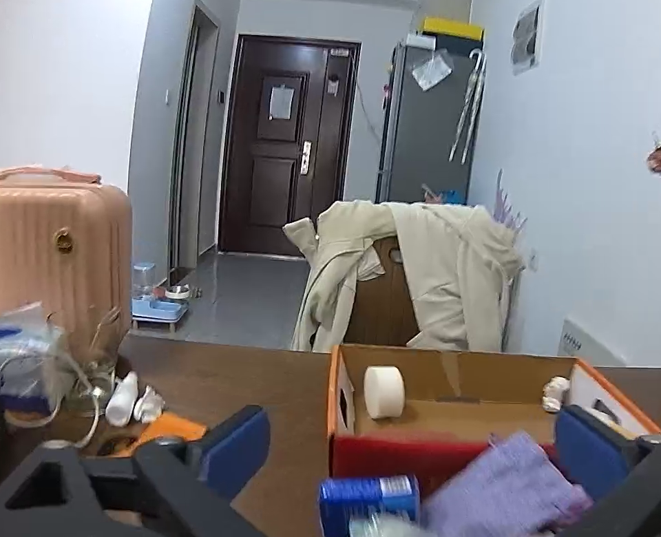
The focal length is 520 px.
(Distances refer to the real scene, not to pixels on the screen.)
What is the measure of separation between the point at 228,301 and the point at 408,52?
2012 millimetres

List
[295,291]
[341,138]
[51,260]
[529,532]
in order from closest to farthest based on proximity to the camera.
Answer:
[529,532] → [51,260] → [295,291] → [341,138]

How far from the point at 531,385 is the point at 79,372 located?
561 millimetres

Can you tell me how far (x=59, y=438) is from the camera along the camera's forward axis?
1.532ft

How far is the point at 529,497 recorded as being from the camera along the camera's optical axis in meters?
0.345

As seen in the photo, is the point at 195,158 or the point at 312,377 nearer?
the point at 312,377

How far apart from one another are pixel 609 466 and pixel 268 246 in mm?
4875

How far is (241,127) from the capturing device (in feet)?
15.518

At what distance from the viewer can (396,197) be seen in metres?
3.179

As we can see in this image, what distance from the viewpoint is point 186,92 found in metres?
3.666

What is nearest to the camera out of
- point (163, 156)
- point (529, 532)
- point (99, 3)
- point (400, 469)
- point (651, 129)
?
point (529, 532)

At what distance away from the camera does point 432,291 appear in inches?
49.22

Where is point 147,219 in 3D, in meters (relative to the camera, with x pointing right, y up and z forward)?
(-1.166, 0.311, 3.103)

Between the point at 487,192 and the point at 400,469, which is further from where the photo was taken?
the point at 487,192

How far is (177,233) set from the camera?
3885 millimetres

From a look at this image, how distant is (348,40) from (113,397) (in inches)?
180.89

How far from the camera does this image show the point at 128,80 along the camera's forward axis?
255.0 cm

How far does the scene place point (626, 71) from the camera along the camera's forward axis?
1.282m

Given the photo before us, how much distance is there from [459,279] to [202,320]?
215.2cm

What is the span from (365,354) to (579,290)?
1210mm

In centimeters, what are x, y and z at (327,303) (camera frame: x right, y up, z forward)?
(-0.8, -8.3, 123.3)

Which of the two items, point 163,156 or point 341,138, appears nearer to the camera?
point 163,156

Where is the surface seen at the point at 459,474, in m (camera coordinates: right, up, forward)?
(0.108, -0.180, 0.414)
